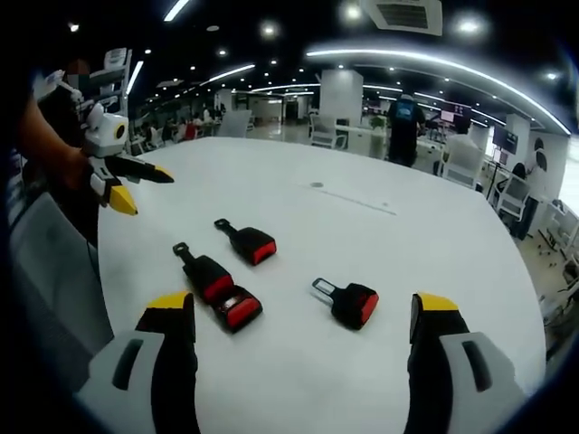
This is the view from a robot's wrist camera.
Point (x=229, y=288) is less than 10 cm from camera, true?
No
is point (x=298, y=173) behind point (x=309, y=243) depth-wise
Yes
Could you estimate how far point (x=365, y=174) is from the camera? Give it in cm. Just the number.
70.0
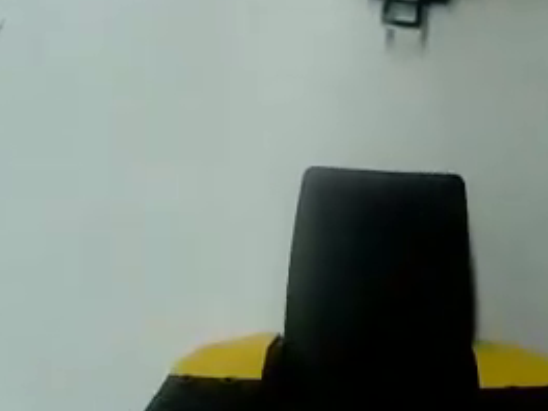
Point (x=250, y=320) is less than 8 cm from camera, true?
No
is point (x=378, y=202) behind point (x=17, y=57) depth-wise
No
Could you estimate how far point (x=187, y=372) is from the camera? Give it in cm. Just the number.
9.7
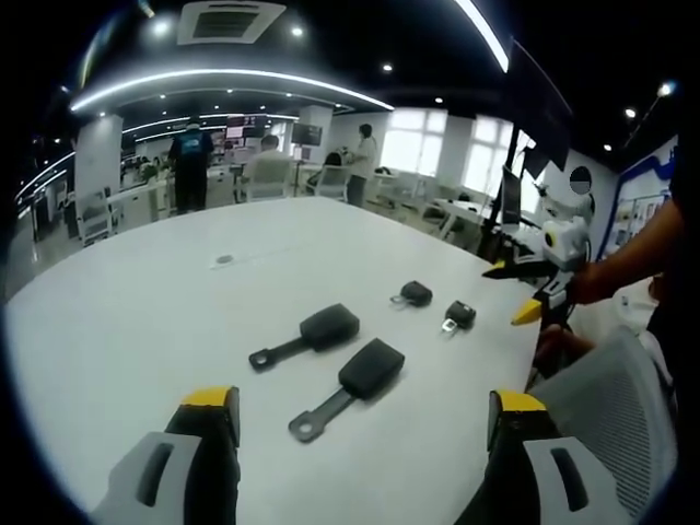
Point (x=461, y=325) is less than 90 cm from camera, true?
Yes
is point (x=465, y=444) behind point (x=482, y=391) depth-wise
No
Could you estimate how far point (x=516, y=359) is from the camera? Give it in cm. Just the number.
31.7
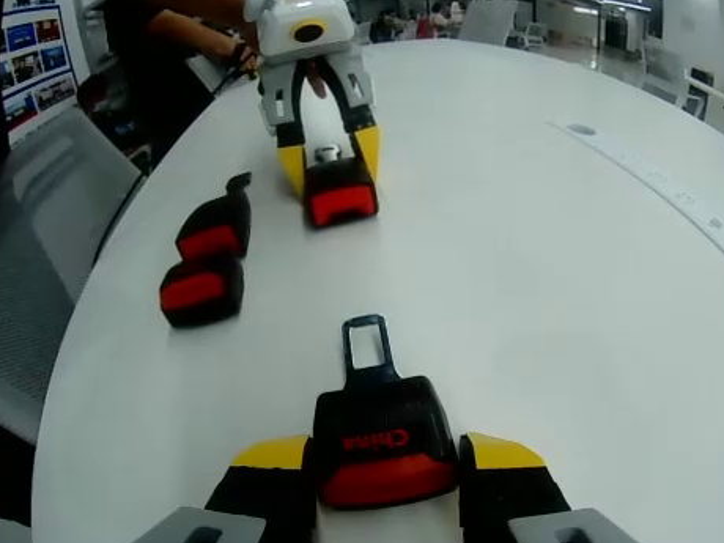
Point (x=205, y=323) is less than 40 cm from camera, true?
Yes
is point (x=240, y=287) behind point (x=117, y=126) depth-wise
No
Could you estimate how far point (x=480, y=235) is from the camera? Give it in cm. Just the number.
21.3
